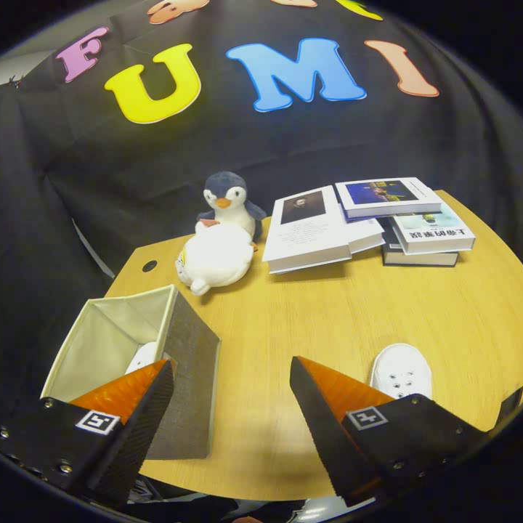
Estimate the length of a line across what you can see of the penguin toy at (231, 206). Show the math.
Physical span ≈ 15.1 cm
Edge pixels: (205, 200), (266, 214)
Span in pixels = √((266 − 205)² + (214 − 200)²) = 63 px
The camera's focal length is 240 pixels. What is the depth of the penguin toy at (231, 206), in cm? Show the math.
Distance from the camera = focal length × physical span / span in pixels = 240 × 15.1 / 63 = 57.5 cm
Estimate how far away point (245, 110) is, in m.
0.57
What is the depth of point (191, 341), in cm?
30.3
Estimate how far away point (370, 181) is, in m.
0.51
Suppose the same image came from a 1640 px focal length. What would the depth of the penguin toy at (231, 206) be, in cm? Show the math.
Distance from the camera = focal length × physical span / span in pixels = 1640 × 15.1 / 63 = 393.1 cm
